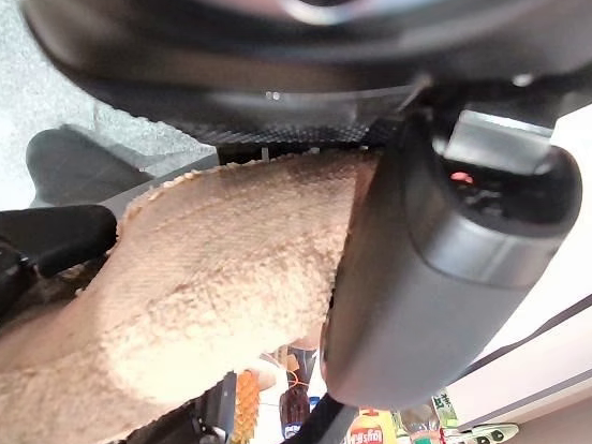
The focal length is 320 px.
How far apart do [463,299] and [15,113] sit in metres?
0.797

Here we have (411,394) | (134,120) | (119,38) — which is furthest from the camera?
(134,120)

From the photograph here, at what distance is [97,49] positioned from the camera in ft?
0.169

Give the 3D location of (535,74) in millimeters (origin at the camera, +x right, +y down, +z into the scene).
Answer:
(37, -23, 50)

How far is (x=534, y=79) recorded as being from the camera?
1.99 inches

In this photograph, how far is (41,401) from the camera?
3.91 inches

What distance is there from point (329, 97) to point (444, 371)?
69 millimetres

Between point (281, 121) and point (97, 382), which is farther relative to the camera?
point (97, 382)

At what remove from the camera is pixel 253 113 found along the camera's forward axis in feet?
0.205

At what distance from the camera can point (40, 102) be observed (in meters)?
0.609

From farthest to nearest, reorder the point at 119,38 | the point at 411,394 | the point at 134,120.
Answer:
the point at 134,120 > the point at 411,394 > the point at 119,38

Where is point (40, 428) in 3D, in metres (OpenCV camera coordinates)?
(-0.075, 0.061, 0.099)

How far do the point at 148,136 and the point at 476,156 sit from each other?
68.1cm

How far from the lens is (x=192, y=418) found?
135mm

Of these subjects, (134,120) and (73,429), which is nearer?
(73,429)

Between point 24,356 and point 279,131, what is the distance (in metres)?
0.105

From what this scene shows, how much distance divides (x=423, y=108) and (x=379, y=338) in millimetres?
51

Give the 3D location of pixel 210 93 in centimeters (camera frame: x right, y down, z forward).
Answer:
(-1.5, -2.2, 5.9)

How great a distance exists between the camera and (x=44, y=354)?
103 millimetres

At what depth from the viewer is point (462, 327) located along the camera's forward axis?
6.6cm

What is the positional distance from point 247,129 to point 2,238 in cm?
11.2

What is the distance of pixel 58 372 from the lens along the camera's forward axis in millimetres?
98
